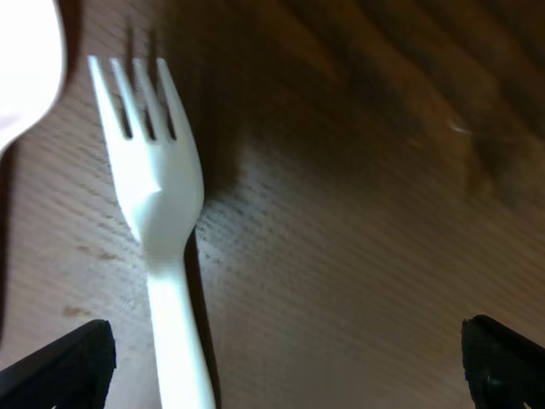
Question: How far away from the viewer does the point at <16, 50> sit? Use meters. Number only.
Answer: 0.098

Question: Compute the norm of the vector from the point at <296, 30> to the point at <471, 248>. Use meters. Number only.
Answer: 0.092

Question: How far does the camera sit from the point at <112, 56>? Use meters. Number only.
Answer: 0.101

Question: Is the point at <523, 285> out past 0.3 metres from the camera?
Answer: No

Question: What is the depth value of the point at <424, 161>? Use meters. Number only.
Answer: 0.110

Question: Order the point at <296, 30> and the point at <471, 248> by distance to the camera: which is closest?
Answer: point at <296, 30>

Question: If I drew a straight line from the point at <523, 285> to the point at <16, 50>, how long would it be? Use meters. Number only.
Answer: 0.177

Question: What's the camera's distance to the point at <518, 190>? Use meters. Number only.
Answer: 0.113

